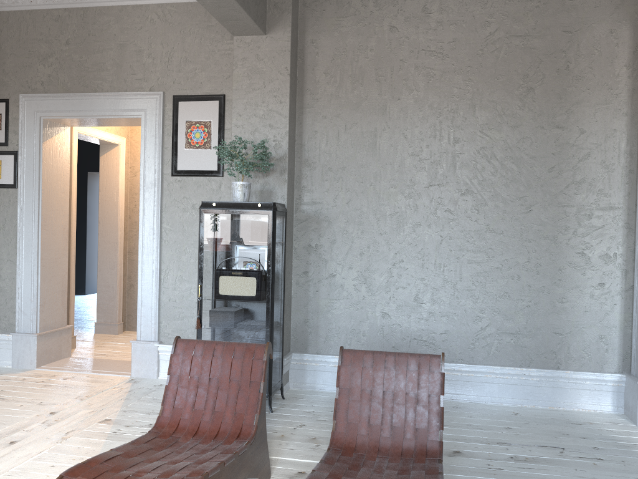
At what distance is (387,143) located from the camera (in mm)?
4316

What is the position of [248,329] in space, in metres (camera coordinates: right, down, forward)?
(-0.66, 0.63, 3.88)

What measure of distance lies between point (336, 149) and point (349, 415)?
2.38 metres

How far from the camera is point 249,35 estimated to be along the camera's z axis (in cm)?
429

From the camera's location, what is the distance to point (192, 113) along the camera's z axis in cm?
458

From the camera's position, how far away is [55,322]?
16.6 feet

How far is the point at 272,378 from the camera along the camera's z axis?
3892 millimetres

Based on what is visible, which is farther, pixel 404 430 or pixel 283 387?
pixel 283 387

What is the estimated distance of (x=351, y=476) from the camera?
213 cm

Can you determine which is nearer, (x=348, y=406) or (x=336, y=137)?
(x=348, y=406)

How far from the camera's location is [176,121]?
181 inches

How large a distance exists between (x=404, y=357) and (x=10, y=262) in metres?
3.98

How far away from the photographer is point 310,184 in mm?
4424

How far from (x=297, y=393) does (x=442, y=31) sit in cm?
301

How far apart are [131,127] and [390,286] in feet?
13.4

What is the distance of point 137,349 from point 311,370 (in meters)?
1.50

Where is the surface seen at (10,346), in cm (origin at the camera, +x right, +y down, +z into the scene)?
(-294, 94, 488)

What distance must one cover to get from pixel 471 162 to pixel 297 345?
199 cm

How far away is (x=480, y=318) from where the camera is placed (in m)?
4.21

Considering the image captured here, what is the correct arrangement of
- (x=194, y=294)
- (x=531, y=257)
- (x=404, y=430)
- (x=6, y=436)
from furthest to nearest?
(x=194, y=294), (x=531, y=257), (x=6, y=436), (x=404, y=430)

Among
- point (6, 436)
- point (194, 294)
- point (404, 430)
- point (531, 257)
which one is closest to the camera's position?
point (404, 430)

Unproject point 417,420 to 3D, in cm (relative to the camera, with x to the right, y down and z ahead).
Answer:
(34, 82, 250)

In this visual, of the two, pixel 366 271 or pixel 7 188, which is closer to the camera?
pixel 366 271
